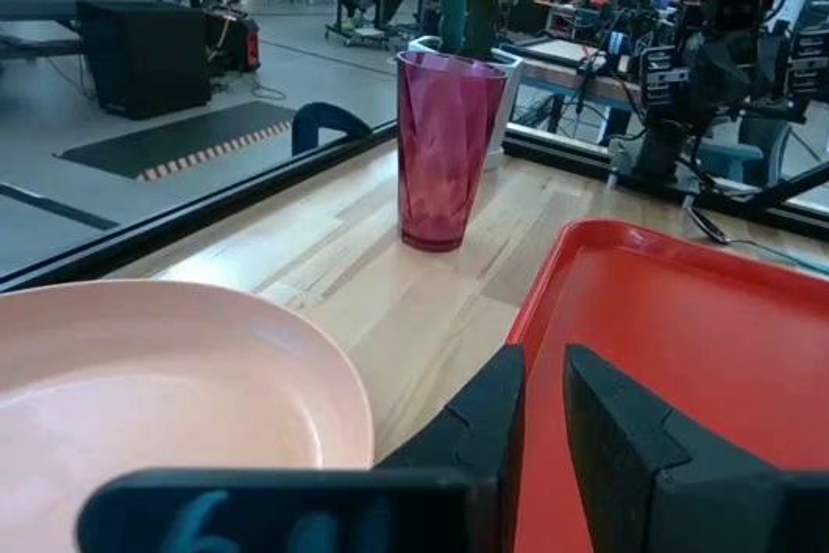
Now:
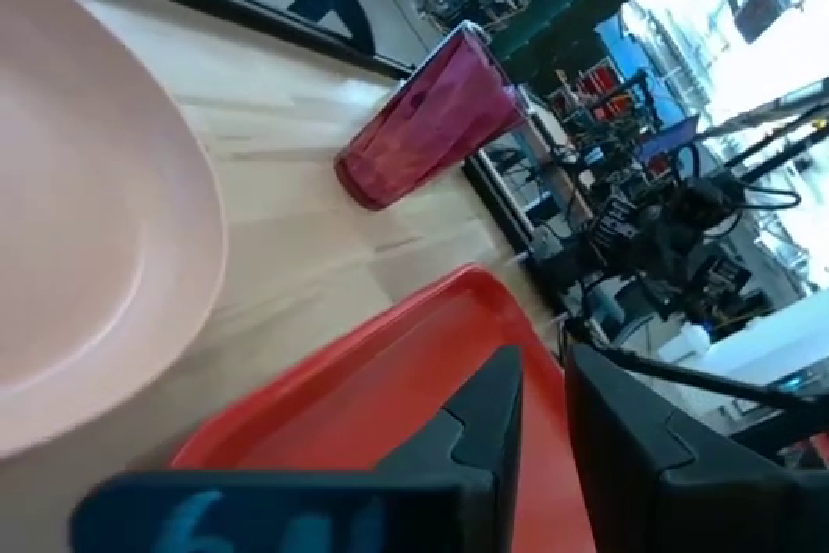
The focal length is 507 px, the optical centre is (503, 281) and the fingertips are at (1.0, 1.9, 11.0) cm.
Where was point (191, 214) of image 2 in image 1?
[320, 361]
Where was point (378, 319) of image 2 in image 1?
[516, 327]
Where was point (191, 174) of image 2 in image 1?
[299, 333]
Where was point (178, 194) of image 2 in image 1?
[303, 353]
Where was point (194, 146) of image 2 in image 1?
[286, 312]
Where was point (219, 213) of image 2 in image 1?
[331, 345]
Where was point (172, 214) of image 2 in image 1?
[309, 370]
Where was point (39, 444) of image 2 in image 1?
out of view
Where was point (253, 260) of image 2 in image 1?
[390, 357]
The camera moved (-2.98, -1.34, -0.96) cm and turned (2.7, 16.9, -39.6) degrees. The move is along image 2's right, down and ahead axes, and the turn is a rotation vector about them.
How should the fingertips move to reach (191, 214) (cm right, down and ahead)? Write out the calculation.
In image 1: (320, 361)
Lens distortion: small
Without the rotation = (320, 361) rotated by (-2.7, -16.9, 39.6) degrees = (116, 184)
Disparity in x = 116 − 191 = -75 px
Pixels from centre = 116 − 503 = -387 px
Depth = (focal length × move right − pixels from centre × move ahead) / disparity = (507 × (-2.98) − (-387) × (-0.96)) / (-75) = (-1510.86 − 371.52) / (-75) = -1882.38 / (-75) = 25.1 cm
Right of the camera ≈ -15.6 cm
Down from the camera ≈ -3.3 cm
From the fingertips = (right, down, depth) − fingertips = (-15.6, -3.3, 25.1) − (1.0, 1.9, 11.0) = (-16.6, -5.2, 14.1) cm
Between the fingers? no
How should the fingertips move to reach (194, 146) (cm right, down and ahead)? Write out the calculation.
In image 1: (286, 312)
Lens distortion: small
Without the rotation = (286, 312) rotated by (-2.7, -16.9, 39.6) degrees = (121, 113)
Disparity in x = 121 − 194 = -73 px
Pixels from centre = 121 − 503 = -382 px
Depth = (focal length × move right − pixels from centre × move ahead) / disparity = (507 × (-2.98) − (-382) × (-0.96)) / (-73) = (-1510.86 − 366.72) / (-73) = -1877.58 / (-73) = 25.7 cm
Right of the camera ≈ -15.8 cm
Down from the camera ≈ -7.0 cm
From the fingertips = (right, down, depth) − fingertips = (-15.8, -7.0, 25.7) − (1.0, 1.9, 11.0) = (-16.8, -8.9, 14.7) cm
Between the fingers? no
